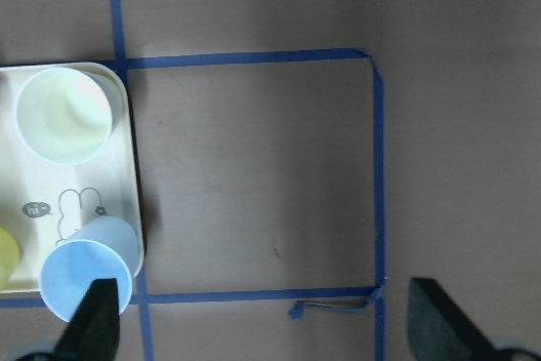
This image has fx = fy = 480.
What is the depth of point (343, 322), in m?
0.484
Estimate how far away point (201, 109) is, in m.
0.451
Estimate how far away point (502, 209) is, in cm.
46.4
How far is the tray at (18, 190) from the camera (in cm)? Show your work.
Real size ≈ 22.5 cm
Edge pixels: (11, 67), (25, 291)
Size in pixels = √((25 − 11)² + (291 − 67)²) = 224 px
Depth = focal length × real size ÷ size in pixels = 480 × 22.5 ÷ 224 = 48.2 cm
